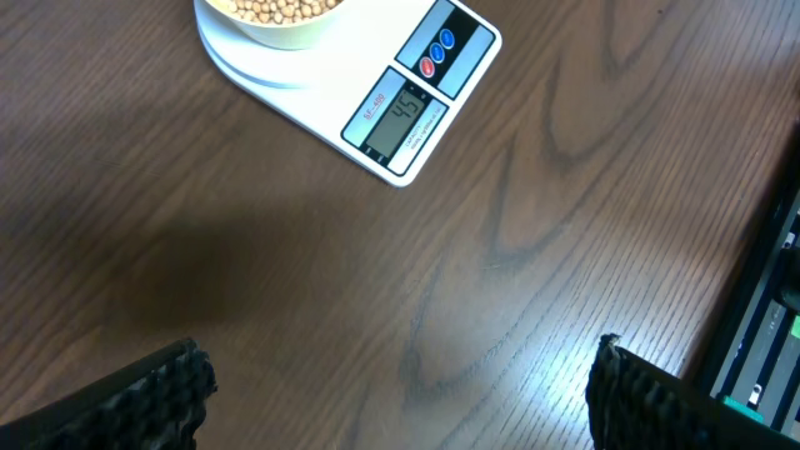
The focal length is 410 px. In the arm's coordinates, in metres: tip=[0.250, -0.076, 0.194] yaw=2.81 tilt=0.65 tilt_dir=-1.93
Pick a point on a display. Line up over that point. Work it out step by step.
Display: pixel (404, 111)
Spot straight below the gripper: (394, 326)
Error right in the picture: about 0.004 m
Error up in the picture: about 0.157 m
Picture right, in the arm's axes = (cos(yaw), sin(yaw)) = (cos(2.81), sin(2.81)) = (-0.946, 0.326)
Picture up, in the arm's axes = (-sin(yaw), cos(yaw)) = (-0.326, -0.946)
Move = error right * picture right + error up * picture up = 0.004 * (-0.946, 0.326) + 0.157 * (-0.326, -0.946) = (-0.055, -0.147) m
New position = tip + move = (0.250, -0.076) + (-0.055, -0.147) = (0.195, -0.223) m
Length of the move = sqrt((-0.055)^2 + (-0.147)^2) = 0.157 m
Lined up before moving (within 0.02 m)? 0.157 >= 0.02, so no
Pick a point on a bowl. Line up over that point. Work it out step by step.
Bowl: pixel (293, 36)
Spot straight below the gripper: (394, 326)
Error right in the picture: about -0.067 m
Error up in the picture: about 0.179 m
Picture right, in the arm's axes = (cos(yaw), sin(yaw)) = (cos(2.81), sin(2.81)) = (-0.946, 0.326)
Picture up, in the arm's axes = (-sin(yaw), cos(yaw)) = (-0.326, -0.946)
Move = error right * picture right + error up * picture up = -0.067 * (-0.946, 0.326) + 0.179 * (-0.326, -0.946) = (0.005, -0.191) m
New position = tip + move = (0.250, -0.076) + (0.005, -0.191) = (0.255, -0.267) m
Length of the move = sqrt(0.005^2 + (-0.191)^2) = 0.191 m
Lined up before moving (within 0.02 m)? 0.191 >= 0.02, so no
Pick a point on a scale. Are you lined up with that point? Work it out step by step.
Scale: pixel (373, 89)
Spot straight below the gripper: (394, 326)
Error right in the picture: about -0.019 m
Error up in the picture: about 0.172 m
Picture right, in the arm's axes = (cos(yaw), sin(yaw)) = (cos(2.81), sin(2.81)) = (-0.946, 0.326)
Picture up, in the arm's axes = (-sin(yaw), cos(yaw)) = (-0.326, -0.946)
Move = error right * picture right + error up * picture up = -0.019 * (-0.946, 0.326) + 0.172 * (-0.326, -0.946) = (-0.038, -0.169) m
New position = tip + move = (0.250, -0.076) + (-0.038, -0.169) = (0.212, -0.245) m
Length of the move = sqrt((-0.038)^2 + (-0.169)^2) = 0.173 m
Lined up (within 0.02 m)? 0.173 >= 0.02, so no
